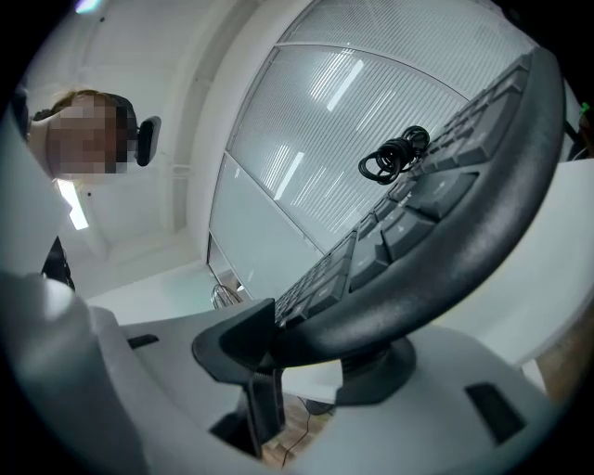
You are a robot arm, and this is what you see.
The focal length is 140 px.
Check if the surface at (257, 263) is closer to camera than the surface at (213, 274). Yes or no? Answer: yes
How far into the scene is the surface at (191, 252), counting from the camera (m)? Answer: 2.3 m
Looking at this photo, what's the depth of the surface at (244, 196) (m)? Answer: 1.2 m
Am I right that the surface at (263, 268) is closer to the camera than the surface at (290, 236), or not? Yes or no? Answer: no
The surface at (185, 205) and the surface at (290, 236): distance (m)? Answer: 2.7 m
